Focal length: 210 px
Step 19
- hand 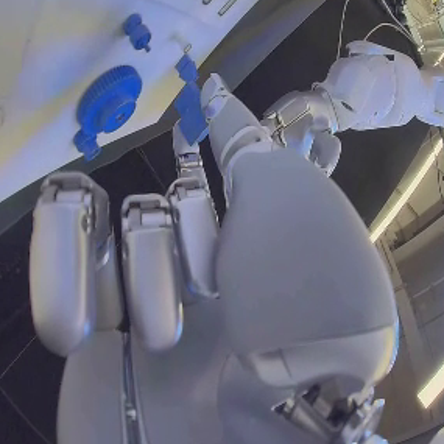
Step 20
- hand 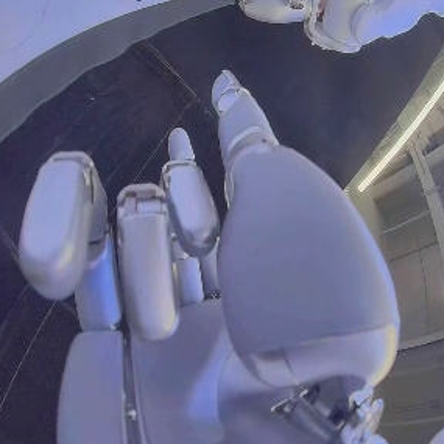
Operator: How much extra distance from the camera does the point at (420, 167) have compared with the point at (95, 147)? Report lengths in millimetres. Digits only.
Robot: 1281
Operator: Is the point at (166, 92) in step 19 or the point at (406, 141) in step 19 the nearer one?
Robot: point at (166, 92) in step 19
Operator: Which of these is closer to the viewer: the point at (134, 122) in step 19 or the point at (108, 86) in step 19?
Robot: point at (108, 86) in step 19
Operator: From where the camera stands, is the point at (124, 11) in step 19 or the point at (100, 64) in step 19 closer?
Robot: point at (124, 11) in step 19
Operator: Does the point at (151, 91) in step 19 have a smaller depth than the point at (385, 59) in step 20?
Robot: yes
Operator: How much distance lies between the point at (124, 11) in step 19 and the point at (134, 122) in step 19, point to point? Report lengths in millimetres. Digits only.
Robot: 171
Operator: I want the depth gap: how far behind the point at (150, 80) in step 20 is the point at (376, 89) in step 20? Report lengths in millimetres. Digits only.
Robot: 187
